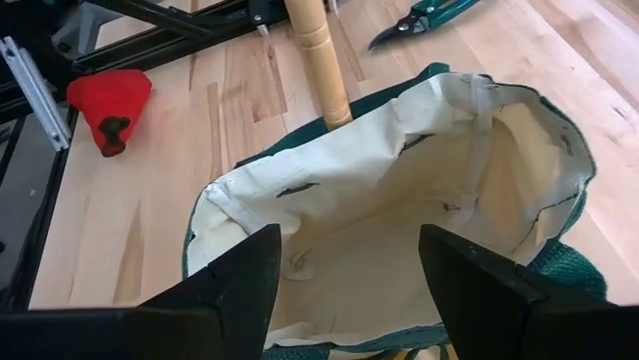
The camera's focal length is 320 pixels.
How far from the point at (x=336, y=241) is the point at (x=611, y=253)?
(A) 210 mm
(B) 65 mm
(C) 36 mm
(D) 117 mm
A
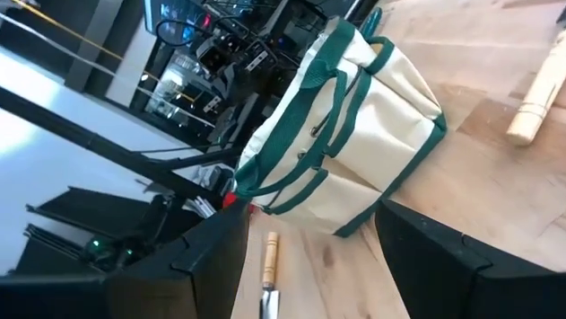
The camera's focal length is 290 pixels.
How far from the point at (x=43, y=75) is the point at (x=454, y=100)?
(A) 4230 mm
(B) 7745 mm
A
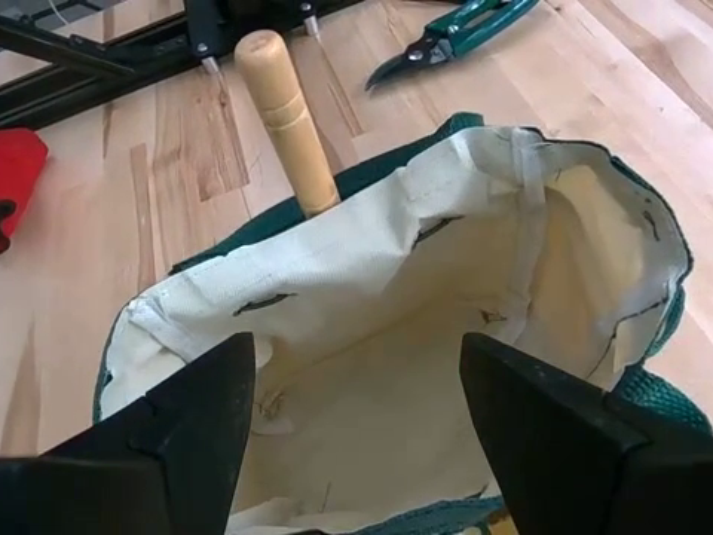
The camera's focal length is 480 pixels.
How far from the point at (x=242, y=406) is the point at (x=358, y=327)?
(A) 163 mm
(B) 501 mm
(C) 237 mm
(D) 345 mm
A
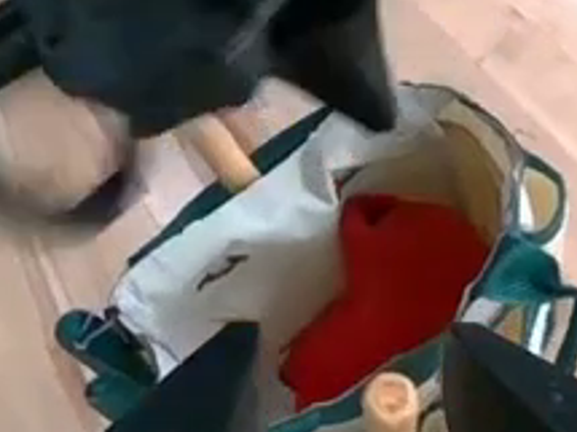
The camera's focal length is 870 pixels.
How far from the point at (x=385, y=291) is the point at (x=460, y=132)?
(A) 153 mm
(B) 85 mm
B
